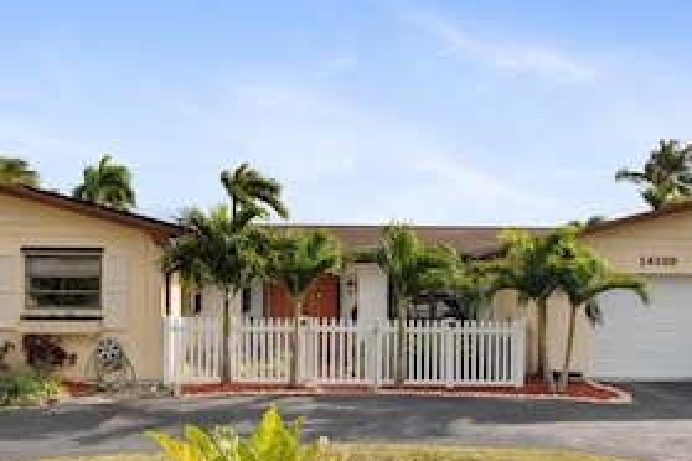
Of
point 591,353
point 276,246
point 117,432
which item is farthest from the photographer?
point 591,353

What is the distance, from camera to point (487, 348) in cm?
1250

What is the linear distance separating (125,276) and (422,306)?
8.97 m

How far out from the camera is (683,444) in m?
7.91

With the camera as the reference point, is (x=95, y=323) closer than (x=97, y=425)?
No

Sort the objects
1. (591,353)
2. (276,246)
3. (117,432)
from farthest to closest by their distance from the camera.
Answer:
(591,353) → (276,246) → (117,432)

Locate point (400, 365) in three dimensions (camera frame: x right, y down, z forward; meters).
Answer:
(0.95, 2.44, 12.18)

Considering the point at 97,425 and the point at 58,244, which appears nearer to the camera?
the point at 97,425

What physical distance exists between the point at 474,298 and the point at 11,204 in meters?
8.76

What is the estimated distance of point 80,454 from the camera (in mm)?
6773

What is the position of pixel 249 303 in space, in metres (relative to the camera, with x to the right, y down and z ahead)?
(-3.01, 2.34, 21.30)

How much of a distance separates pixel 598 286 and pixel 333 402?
198 inches

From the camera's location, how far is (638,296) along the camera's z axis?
1297 centimetres

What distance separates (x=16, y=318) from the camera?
1198 cm

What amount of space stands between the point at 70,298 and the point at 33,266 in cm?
87

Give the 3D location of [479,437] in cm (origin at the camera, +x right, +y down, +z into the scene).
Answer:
(157, 247, 806)

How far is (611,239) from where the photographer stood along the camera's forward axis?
1440cm

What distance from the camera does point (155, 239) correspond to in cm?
1242

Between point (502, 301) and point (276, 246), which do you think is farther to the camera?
point (502, 301)

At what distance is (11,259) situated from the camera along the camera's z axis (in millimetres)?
12116

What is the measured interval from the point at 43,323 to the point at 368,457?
7.89 meters

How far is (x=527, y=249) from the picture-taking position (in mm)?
12340

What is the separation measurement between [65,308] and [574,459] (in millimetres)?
9222
